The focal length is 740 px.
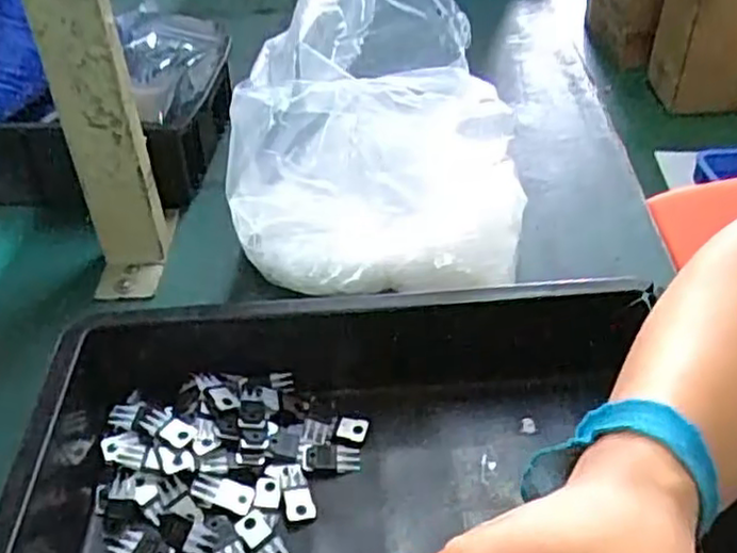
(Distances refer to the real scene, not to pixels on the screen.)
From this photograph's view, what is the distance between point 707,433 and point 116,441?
1.042 ft

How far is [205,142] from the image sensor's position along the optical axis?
69.6 cm

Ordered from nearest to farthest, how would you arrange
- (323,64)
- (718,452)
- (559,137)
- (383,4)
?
(718,452) → (323,64) → (383,4) → (559,137)

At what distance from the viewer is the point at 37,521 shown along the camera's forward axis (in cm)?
41.7

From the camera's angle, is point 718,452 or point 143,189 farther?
point 143,189

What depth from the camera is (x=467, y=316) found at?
18.11 inches

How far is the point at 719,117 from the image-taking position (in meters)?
2.262

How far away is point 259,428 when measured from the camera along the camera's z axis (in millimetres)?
439

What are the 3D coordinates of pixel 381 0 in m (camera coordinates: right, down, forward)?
(0.010, -0.204, 0.539)

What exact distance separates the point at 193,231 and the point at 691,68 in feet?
7.057

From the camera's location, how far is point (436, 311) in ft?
1.493

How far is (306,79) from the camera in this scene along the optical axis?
15.91 inches

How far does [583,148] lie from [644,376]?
0.443 metres

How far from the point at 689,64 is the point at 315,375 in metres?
2.247

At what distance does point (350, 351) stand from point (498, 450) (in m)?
0.108

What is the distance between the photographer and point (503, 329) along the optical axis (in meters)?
0.466

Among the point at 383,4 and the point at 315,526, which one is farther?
the point at 383,4

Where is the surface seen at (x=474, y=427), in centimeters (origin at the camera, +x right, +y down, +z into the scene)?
(6.6, 9.4, 46.6)

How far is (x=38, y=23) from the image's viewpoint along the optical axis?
488mm

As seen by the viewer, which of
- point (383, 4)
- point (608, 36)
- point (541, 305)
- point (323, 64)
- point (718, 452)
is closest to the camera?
point (718, 452)

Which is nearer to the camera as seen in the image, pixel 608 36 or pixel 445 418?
pixel 445 418

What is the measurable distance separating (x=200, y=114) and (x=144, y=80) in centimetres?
5.8

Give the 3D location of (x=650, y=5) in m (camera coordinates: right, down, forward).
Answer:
(0.983, -0.944, 2.541)
